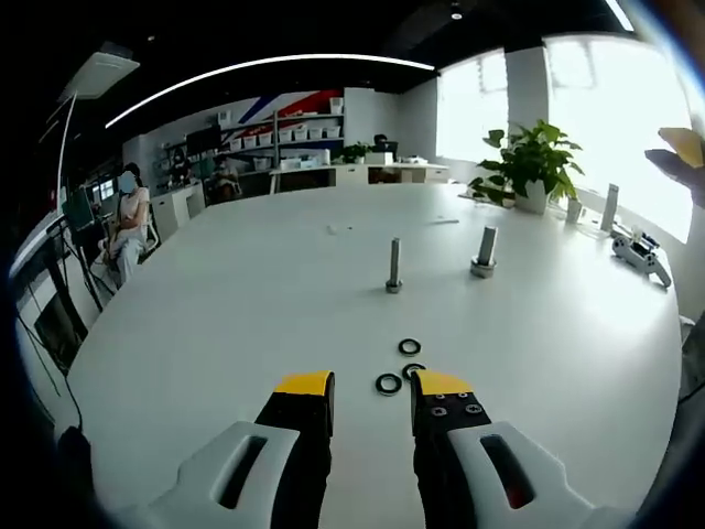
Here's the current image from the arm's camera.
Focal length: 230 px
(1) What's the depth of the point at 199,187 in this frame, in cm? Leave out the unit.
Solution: 262.9
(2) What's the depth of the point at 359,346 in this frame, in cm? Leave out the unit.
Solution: 17.6
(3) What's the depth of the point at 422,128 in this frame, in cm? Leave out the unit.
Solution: 376.8
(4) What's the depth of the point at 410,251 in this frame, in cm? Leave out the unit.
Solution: 33.9
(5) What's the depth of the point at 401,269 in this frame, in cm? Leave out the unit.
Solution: 29.0
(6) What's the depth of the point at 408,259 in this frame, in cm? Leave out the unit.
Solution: 31.5
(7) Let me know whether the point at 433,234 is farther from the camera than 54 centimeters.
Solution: nope
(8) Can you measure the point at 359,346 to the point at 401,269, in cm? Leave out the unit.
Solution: 13.8
